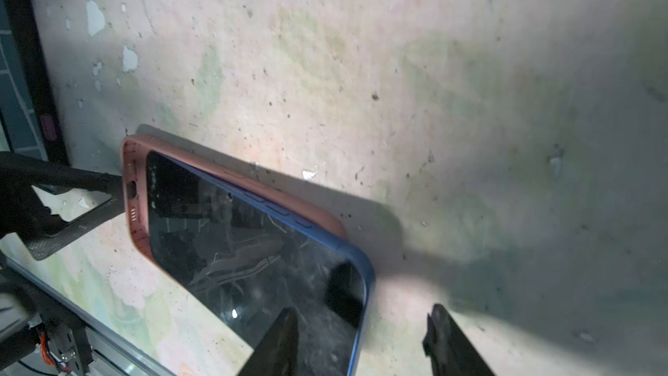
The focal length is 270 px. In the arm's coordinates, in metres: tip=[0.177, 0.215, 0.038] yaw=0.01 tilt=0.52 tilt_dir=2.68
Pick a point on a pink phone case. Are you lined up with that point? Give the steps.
Pink phone case: pixel (134, 200)
Going straight down, the gripper lands at: (377, 287)
Gap right in the picture ≈ -0.161 m
Gap up in the picture ≈ 0.010 m
Picture right, in the arm's axes = (cos(yaw), sin(yaw)) = (cos(0.01), sin(0.01)) = (1.000, 0.010)
Picture up, in the arm's axes = (-sin(yaw), cos(yaw)) = (-0.010, 1.000)
Move = gap right × picture right + gap up × picture up = -0.161 × (1.000, 0.010) + 0.010 × (-0.010, 1.000) = (-0.161, 0.008) m
Goal = tip + move = (0.177, 0.215) + (-0.161, 0.008) = (0.016, 0.223) m
Length of the move = √((-0.161)² + 0.008²) = 0.161 m
Lined up (within 0.02 m)? 0.161 ≥ 0.02, so no
